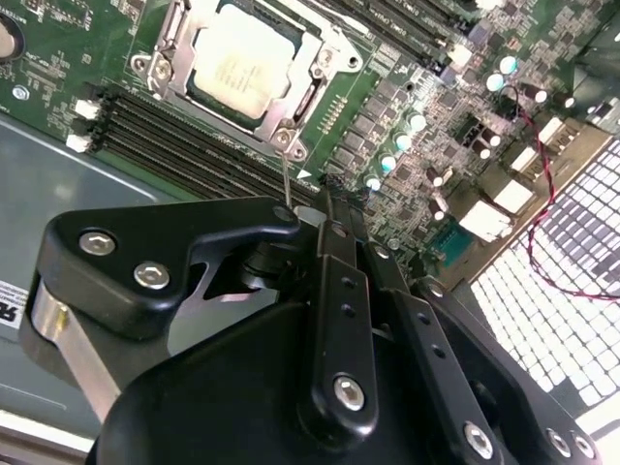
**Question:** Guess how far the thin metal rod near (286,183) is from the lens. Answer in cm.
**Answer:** The thin metal rod near (286,183) sits about 22.4 centimeters away.

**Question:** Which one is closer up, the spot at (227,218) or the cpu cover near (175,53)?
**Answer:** The spot at (227,218) is nearer.

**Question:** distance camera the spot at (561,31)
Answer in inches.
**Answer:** Maybe 7.2 inches.

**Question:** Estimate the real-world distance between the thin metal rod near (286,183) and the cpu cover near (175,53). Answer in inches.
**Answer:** About 3.4 inches, straight-line.

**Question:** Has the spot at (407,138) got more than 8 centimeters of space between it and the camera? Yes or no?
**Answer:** yes

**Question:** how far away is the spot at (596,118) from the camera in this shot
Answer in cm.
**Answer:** 17.8 centimeters or so.

